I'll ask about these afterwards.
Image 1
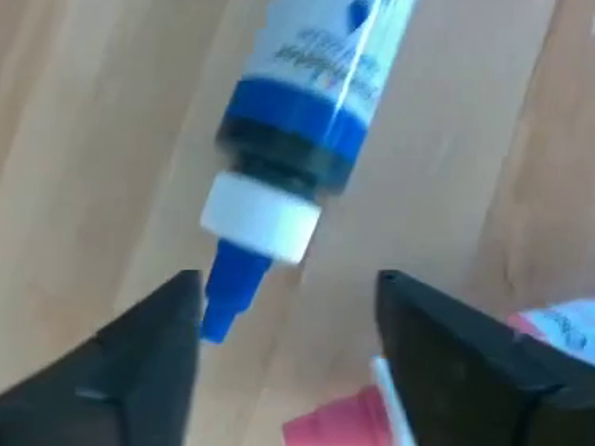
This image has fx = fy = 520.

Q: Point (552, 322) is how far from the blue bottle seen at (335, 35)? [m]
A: 0.08m
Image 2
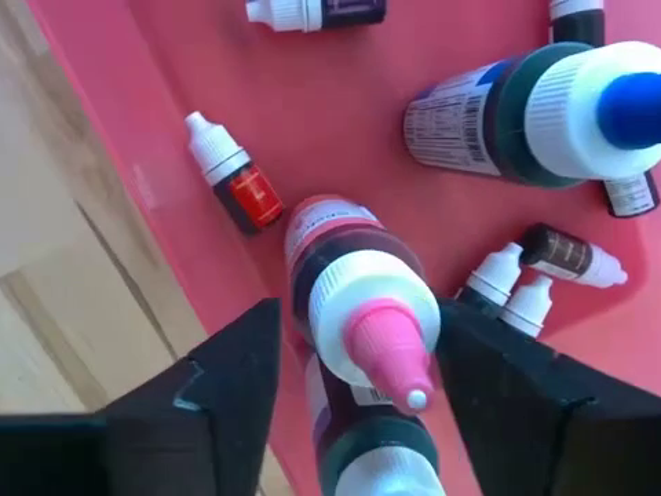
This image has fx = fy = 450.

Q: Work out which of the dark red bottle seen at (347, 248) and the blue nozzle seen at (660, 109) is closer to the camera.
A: The blue nozzle
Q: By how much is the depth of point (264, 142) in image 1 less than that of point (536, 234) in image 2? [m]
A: 0.07m
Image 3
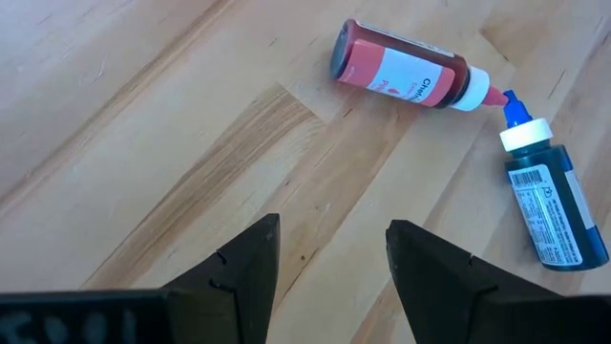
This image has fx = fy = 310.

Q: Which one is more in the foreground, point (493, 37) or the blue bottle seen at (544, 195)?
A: The blue bottle seen at (544, 195)
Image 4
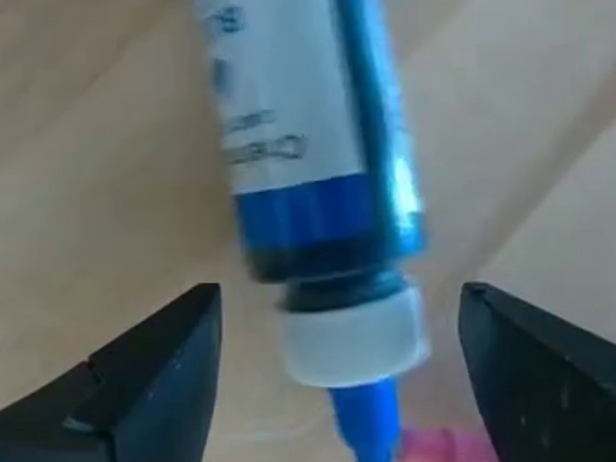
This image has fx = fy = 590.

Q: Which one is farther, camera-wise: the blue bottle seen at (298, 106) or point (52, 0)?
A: Point (52, 0)
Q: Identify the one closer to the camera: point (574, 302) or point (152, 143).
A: Point (152, 143)
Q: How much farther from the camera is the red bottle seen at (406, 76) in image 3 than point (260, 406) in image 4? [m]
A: 0.05m
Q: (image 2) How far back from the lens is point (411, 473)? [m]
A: 0.10m
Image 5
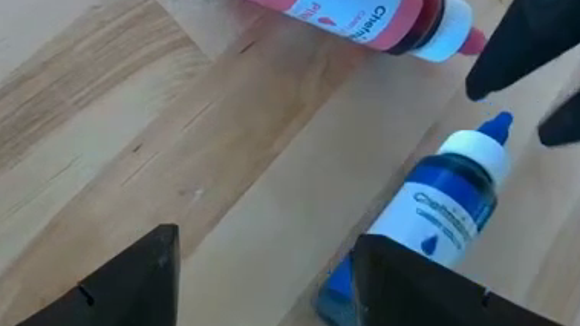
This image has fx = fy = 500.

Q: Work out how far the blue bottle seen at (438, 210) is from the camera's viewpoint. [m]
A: 0.19m
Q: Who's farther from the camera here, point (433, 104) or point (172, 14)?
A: Point (433, 104)
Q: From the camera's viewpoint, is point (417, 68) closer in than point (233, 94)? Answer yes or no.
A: No
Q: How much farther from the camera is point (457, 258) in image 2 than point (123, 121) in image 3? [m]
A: 0.03m
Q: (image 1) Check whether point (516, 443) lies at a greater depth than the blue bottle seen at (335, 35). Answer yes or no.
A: No
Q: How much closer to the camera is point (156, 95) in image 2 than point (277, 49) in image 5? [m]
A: 0.03m
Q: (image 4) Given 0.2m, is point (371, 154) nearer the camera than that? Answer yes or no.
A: Yes
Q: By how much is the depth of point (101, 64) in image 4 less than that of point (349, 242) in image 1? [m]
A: 0.03m
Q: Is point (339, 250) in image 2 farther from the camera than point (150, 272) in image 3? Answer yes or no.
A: No
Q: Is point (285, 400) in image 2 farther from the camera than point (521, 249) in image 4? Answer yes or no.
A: Yes
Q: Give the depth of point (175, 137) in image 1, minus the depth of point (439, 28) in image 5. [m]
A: -0.06m
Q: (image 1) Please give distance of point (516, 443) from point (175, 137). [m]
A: 0.11m
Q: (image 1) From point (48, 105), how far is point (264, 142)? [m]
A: 0.07m
